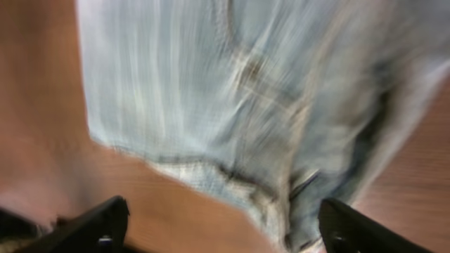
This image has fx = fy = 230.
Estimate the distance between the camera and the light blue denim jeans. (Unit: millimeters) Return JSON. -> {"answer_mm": 203}
